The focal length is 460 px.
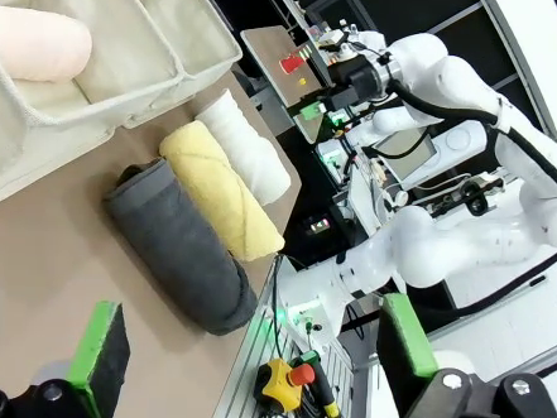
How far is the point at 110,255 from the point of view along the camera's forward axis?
45.5 centimetres

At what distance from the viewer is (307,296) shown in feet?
3.447

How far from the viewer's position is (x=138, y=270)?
483 millimetres

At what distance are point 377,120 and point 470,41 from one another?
2852mm

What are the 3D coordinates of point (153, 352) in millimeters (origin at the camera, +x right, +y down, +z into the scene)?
(-126, 149, 444)

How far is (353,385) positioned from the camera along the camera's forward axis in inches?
48.45

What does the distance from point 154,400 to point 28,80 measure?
35.9 cm

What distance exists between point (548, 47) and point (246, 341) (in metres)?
4.393

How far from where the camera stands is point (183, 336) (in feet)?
1.635

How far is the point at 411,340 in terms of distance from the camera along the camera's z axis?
12.3 cm

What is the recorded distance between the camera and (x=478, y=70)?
13.814 ft

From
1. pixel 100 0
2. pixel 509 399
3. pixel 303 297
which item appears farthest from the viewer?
pixel 303 297

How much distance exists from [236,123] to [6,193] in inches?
18.25

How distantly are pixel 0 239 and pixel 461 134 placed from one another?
4.295 metres

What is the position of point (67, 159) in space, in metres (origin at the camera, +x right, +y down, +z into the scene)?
(-0.224, -0.051, 0.451)

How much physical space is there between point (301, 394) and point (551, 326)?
2526mm

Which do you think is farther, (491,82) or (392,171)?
(491,82)

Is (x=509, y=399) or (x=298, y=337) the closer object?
(x=509, y=399)

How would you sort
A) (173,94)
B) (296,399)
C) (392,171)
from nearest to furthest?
(173,94) < (296,399) < (392,171)

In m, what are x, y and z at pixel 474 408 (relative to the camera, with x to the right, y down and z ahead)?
(0.048, 0.049, 0.097)

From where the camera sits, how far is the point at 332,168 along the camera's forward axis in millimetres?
2091

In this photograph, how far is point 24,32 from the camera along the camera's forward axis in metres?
0.374

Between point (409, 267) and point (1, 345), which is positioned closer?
point (1, 345)
